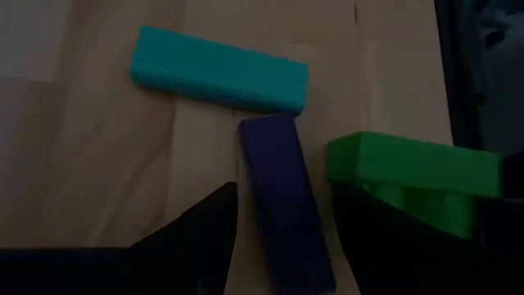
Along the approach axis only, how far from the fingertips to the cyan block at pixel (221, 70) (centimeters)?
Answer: approximately 2.3 centimeters
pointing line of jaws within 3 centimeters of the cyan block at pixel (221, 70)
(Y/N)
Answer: N
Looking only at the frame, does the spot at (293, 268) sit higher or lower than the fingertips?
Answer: lower
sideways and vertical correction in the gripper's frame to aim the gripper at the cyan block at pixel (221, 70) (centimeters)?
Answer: left 2.9 centimeters; up 4.9 centimeters
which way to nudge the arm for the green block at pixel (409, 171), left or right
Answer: right
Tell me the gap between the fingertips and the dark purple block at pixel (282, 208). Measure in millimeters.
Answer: approximately 6 millimeters
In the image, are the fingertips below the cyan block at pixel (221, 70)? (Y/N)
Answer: Y
